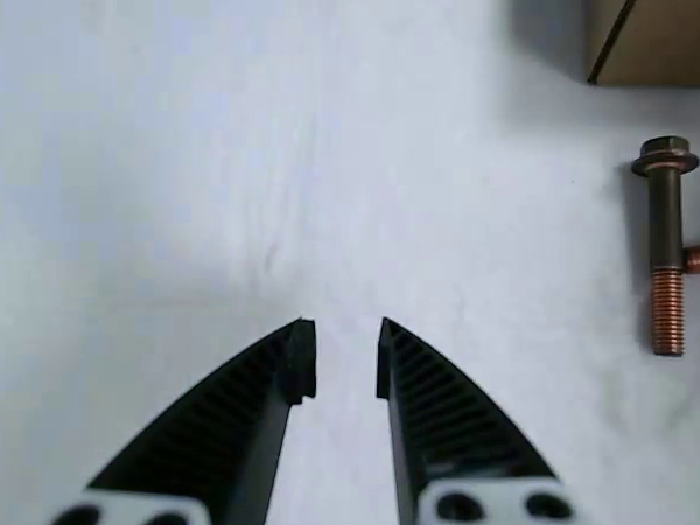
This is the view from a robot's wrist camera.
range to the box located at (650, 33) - 18.9 cm
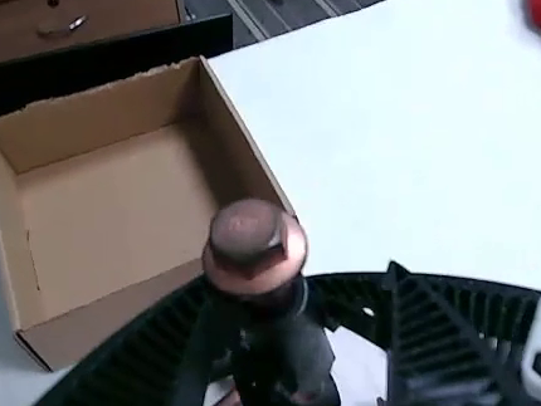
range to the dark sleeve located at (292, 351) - 13.7 cm
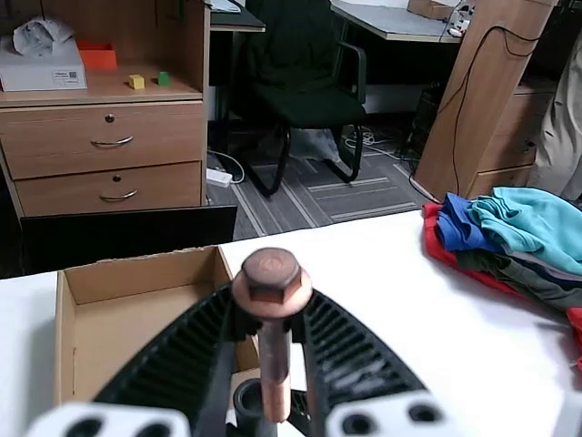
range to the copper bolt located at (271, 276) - 11.3 cm
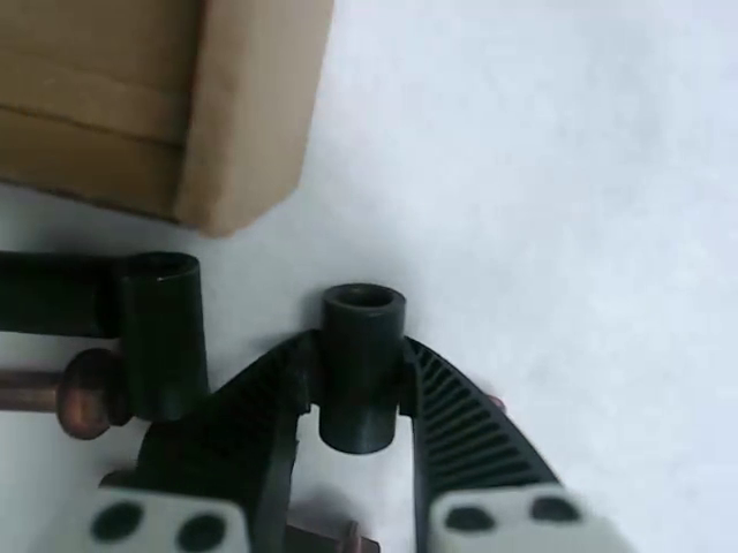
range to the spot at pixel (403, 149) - 12.2 cm
